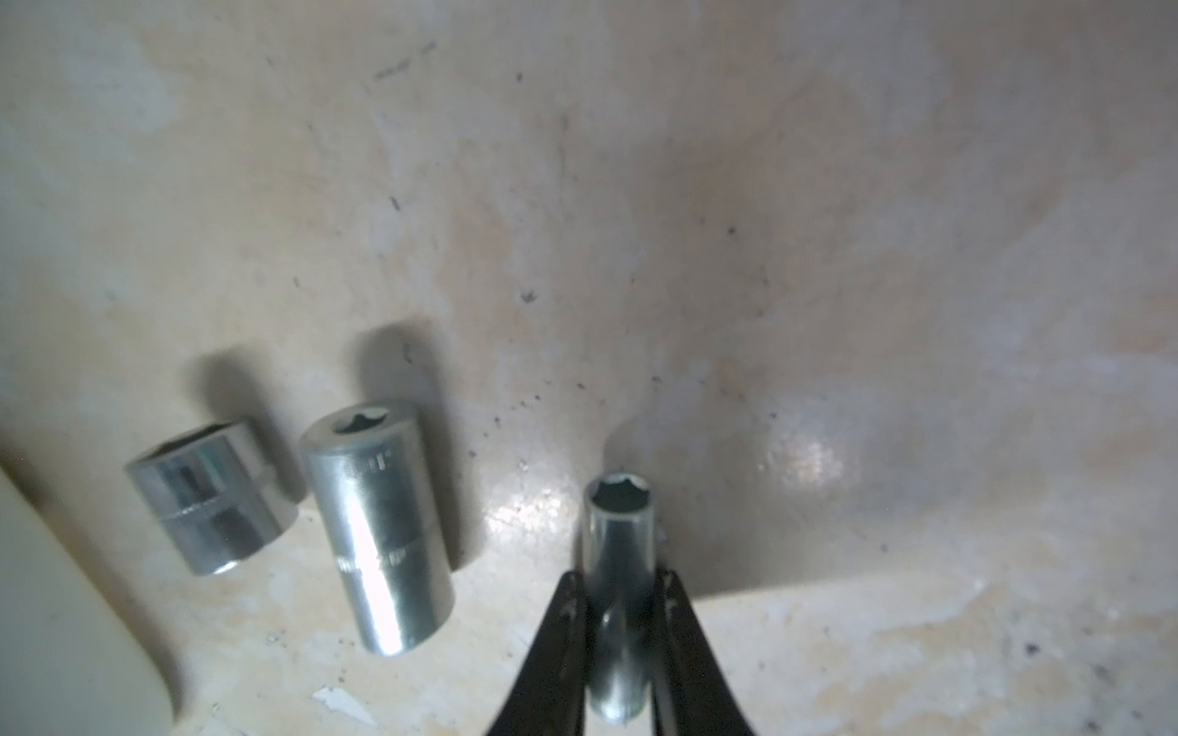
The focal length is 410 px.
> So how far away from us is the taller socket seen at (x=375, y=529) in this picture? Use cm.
About 7.7 cm from the camera.
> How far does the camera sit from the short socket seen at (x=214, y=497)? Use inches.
About 3.2 in.
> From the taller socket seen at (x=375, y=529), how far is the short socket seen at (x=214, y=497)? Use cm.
They're about 3.6 cm apart.
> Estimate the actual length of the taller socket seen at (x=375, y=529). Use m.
0.049 m end to end.
